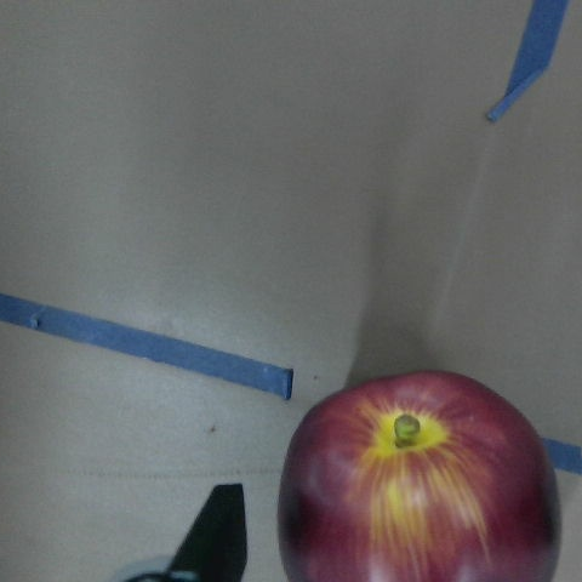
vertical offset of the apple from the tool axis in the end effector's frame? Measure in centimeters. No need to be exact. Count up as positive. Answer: +2
